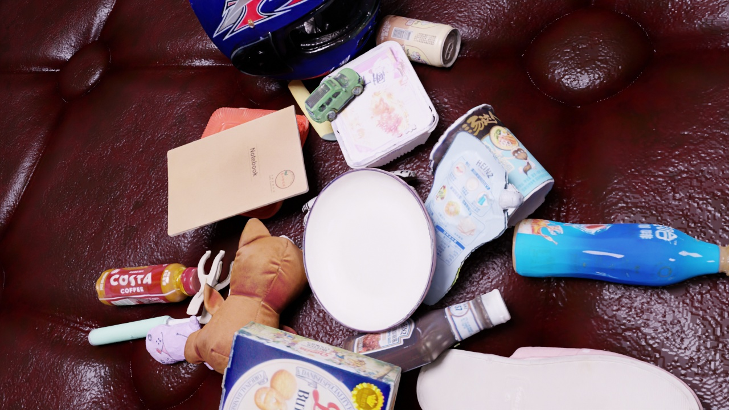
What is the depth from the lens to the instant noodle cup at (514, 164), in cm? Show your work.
Edge pixels: (450, 125), (528, 216)
True span across the line of sight ≈ 14.2 cm
Apparent span = √((528 − 450)² + (216 − 125)²) = 120 px
Focal length ≈ 520 px
Distance = focal length × true span / apparent span = 520 × 14.2 / 120 = 61.5 cm
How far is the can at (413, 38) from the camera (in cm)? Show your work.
Edge pixels: (377, 33), (460, 49)
True span across the line of sight ≈ 12.4 cm
Apparent span = √((460 − 377)² + (49 − 33)²) = 85 px
Distance = focal length × true span / apparent span = 520 × 12.4 / 85 = 75.9 cm
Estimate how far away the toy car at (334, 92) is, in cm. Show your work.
Edge pixels: (310, 118), (357, 72)
True span across the line of sight ≈ 9.1 cm
Apparent span = √((357 − 310)² + (118 − 72)²) = 66 px
Distance = focal length × true span / apparent span = 520 × 9.1 / 66 = 71.7 cm
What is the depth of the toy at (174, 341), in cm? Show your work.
Edge pixels: (151, 329), (199, 329)
True span across the line of sight ≈ 6.8 cm
Apparent span = 199 − 151 = 48 px
Distance = focal length × true span / apparent span = 520 × 6.8 / 48 = 73.7 cm
